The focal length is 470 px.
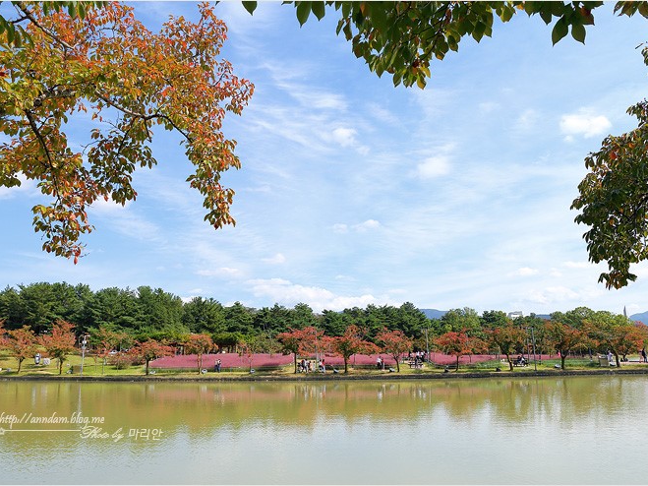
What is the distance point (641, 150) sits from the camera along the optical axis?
4.16m

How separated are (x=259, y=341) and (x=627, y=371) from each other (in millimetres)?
21247

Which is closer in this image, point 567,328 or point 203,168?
point 203,168

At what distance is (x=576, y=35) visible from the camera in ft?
7.29

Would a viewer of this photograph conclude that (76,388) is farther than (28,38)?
Yes

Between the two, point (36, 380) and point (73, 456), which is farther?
point (36, 380)

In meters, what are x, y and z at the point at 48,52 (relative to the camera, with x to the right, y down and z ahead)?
(-1.99, -1.38, 3.39)

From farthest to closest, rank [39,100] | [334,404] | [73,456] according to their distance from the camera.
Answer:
[334,404] → [73,456] → [39,100]

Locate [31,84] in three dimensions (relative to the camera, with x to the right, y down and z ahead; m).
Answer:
(-1.98, -1.08, 3.18)

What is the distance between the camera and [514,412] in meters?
12.4

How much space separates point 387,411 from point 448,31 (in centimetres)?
1174

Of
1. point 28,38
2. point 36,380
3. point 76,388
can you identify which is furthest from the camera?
point 36,380

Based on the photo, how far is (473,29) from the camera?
2.58 m

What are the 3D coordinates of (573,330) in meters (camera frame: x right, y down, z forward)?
(14.31, 4.99, 26.54)

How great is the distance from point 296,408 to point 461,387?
8738 millimetres

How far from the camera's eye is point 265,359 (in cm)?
2974

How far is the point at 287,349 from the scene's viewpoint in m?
25.8

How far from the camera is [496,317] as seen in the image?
149 feet

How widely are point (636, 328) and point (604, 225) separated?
28.0 m

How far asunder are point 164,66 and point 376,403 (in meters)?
12.8

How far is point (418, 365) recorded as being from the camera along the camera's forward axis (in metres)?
28.2

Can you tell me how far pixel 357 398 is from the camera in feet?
52.3

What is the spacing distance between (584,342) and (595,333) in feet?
3.72
